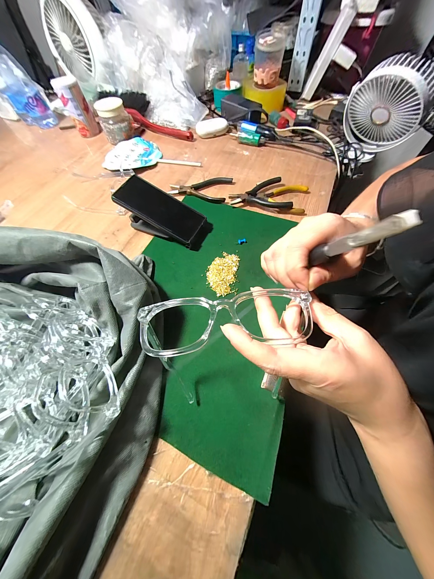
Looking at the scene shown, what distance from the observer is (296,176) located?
469 mm

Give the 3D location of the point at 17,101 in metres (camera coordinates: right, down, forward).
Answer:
(-0.616, -0.581, 0.596)

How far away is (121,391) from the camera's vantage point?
22.7cm

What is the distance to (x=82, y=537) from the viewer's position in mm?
185

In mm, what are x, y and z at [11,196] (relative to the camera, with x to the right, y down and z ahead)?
(-515, -234, 485)

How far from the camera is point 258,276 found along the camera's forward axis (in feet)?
1.11

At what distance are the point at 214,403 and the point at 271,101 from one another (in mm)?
872

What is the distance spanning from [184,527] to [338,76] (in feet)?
3.49

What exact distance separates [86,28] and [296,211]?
0.85m

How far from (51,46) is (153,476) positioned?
1.28 meters

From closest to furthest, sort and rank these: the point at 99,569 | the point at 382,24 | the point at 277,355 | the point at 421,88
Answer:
the point at 277,355 → the point at 99,569 → the point at 421,88 → the point at 382,24

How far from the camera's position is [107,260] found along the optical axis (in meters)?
0.24

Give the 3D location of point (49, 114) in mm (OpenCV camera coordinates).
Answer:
(-543, -568, 628)

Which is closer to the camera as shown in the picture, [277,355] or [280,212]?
[277,355]

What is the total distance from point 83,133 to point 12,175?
235 millimetres

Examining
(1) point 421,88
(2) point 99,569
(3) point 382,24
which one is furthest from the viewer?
(3) point 382,24

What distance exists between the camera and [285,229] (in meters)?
0.38

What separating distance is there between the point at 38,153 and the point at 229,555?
96.1 centimetres

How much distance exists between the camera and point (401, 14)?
631 mm

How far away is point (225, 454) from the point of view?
0.23 meters

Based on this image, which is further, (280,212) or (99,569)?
(280,212)

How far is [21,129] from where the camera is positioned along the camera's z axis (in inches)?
27.22

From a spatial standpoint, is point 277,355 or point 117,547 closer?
point 277,355
